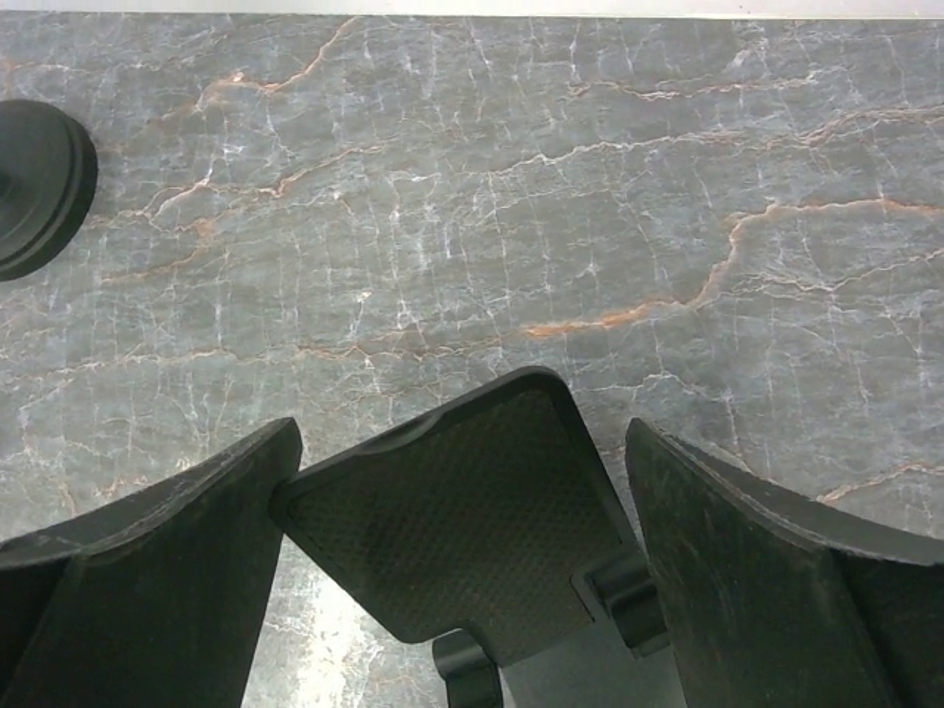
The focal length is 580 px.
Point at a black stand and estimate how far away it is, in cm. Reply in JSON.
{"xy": [47, 151], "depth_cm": 32.6}
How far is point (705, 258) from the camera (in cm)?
24.9
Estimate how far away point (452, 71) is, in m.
0.298
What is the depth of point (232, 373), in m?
0.288
